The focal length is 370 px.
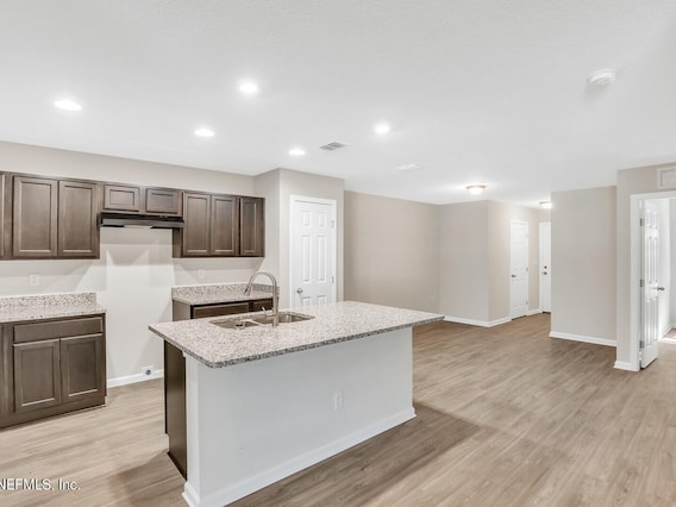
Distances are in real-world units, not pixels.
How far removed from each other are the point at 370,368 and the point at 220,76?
2.36 metres

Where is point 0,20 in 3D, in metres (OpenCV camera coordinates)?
(-1.58, -1.09, 1.69)

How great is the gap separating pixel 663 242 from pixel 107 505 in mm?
8422

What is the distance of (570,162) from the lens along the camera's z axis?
14.3 feet

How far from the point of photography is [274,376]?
242 centimetres

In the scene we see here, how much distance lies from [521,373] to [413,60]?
157 inches

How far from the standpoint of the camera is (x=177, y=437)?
252 cm

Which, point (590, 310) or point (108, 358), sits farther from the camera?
point (590, 310)

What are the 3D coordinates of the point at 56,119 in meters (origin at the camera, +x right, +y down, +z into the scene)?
(-2.27, -1.08, 2.92)

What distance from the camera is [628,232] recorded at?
4.63 meters

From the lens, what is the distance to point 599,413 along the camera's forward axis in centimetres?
345

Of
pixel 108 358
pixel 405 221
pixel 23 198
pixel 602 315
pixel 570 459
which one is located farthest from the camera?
pixel 405 221

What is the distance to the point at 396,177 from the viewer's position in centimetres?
524

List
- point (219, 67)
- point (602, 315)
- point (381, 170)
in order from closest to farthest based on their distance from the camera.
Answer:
point (219, 67)
point (381, 170)
point (602, 315)

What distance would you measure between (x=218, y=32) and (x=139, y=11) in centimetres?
34

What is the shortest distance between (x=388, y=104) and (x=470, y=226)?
5385mm

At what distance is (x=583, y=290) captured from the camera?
6.04 meters

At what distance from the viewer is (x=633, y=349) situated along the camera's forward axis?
4641 millimetres

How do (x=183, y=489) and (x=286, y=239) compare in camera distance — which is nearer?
(x=183, y=489)

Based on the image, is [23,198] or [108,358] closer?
[23,198]

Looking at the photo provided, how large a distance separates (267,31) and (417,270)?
241 inches

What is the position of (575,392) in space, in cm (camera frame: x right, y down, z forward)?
(250, 146, 396)

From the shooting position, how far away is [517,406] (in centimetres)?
358
